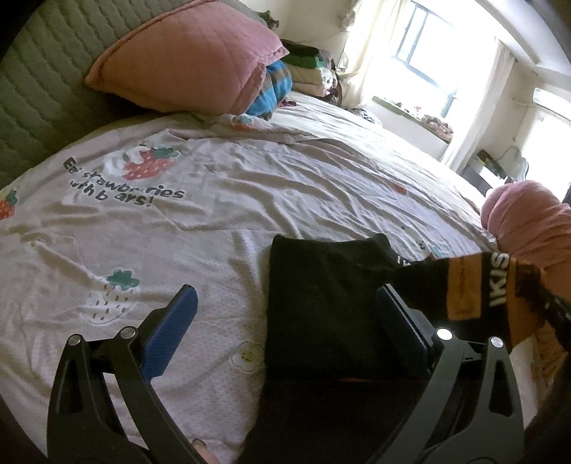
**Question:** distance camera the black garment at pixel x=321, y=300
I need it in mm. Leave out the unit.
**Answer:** 219

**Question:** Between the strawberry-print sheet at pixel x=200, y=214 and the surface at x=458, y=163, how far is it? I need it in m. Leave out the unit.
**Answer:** 3.111

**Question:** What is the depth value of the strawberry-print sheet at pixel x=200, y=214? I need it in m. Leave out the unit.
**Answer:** 0.270

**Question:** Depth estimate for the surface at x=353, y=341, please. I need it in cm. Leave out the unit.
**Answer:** 18.5

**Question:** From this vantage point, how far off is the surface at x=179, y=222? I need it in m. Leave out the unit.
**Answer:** 0.250

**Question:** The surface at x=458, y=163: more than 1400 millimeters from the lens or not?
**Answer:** Yes

